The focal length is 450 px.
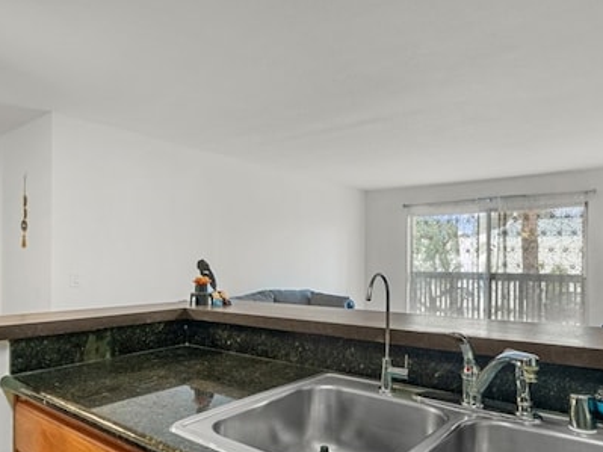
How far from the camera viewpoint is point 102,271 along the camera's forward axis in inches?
156

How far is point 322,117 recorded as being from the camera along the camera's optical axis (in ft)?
12.8

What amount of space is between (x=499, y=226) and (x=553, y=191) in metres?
0.79

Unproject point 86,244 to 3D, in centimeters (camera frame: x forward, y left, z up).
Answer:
(386, 185, -16)

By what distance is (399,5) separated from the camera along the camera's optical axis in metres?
2.24

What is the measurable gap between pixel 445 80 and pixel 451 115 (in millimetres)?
729

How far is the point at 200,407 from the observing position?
112cm

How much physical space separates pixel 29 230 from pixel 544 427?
4131 mm

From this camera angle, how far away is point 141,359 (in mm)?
1640

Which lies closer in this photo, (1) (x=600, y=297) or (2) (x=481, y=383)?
(2) (x=481, y=383)

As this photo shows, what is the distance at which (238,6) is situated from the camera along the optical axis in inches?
89.0

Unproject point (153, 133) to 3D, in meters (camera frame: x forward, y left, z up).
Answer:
(4.37, 1.42, 0.87)

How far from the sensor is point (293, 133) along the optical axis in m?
4.40

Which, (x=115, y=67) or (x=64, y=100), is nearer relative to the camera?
(x=115, y=67)

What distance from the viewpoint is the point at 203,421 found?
40.1 inches

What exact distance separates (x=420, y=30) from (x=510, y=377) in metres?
1.94

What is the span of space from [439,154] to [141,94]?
3.17m

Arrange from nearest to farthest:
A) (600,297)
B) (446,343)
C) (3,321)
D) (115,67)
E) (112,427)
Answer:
(112,427)
(446,343)
(3,321)
(115,67)
(600,297)

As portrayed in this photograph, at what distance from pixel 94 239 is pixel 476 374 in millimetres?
3613

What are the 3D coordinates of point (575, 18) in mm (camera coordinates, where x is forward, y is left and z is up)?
(2366, -1368, 1028)

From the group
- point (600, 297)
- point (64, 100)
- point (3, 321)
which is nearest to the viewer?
point (3, 321)

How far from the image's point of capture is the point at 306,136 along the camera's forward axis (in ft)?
14.8

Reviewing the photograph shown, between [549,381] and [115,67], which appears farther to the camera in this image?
[115,67]
